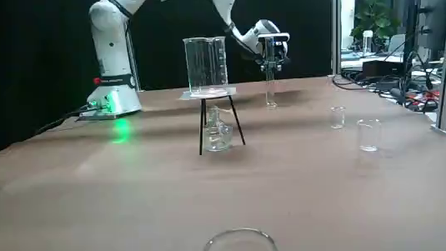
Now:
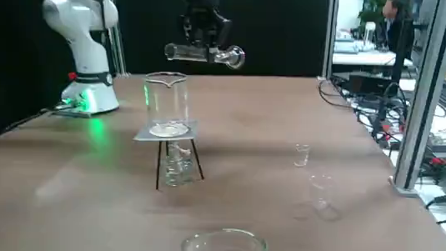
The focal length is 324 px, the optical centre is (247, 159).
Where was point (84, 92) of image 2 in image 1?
[109, 95]
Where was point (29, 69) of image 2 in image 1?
[55, 77]
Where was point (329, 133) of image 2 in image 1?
[356, 107]
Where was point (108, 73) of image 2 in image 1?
[131, 76]
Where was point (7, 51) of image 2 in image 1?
[36, 57]
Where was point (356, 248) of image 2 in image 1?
[421, 173]
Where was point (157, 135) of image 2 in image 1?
[198, 96]
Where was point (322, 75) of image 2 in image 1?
[332, 72]
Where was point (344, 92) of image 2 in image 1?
[358, 82]
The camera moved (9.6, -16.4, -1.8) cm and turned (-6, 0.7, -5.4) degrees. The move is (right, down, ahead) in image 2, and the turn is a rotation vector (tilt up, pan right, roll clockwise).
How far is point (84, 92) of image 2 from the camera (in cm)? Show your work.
In image 1: (109, 95)
Lens distortion: small
Corrected for the turn = (109, 95) rotated by (6, -0.7, 5.4) degrees = (109, 45)
Disparity in y = 45 - 92 = -47 px
Pixels from centre = 45 - 159 = -114 px
Depth = (focal length * move down - pixels from centre * move ahead) / disparity = (324 * (-16.4) - (-114) * (-1.8)) / (-47) = (-5313.6 - 205.2) / (-47) = -5518.8 / (-47) = 117.4 cm
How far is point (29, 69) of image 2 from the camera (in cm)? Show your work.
In image 1: (55, 77)
Lens distortion: small
Corrected for the turn = (55, 77) rotated by (6, -0.7, 5.4) degrees = (53, 20)
Disparity in y = 20 - 69 = -49 px
Pixels from centre = 20 - 159 = -139 px
Depth = (focal length * move down - pixels from centre * move ahead) / disparity = (324 * (-16.4) - (-139) * (-1.8)) / (-49) = (-5313.6 - 250.2) / (-49) = -5563.8 / (-49) = 113.5 cm
